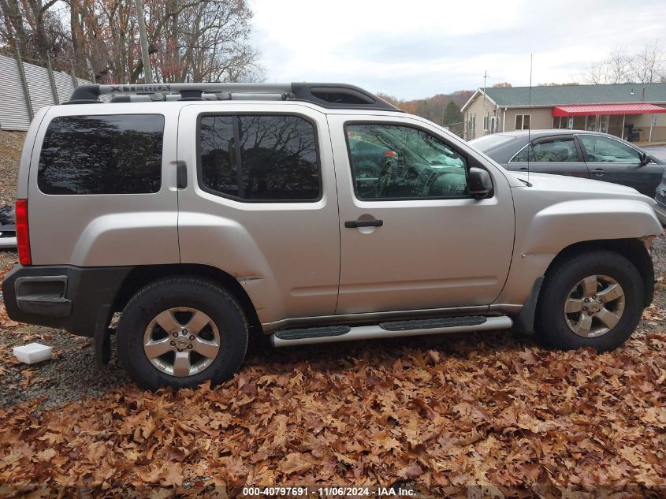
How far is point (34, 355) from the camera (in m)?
4.027
